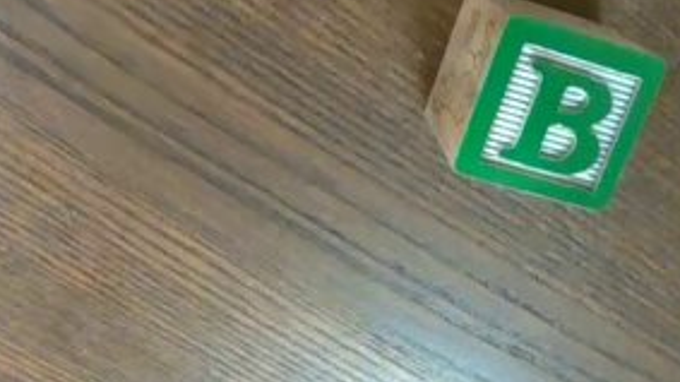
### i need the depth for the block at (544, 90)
around 13.3 centimetres

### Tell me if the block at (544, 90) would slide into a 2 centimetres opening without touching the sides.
no

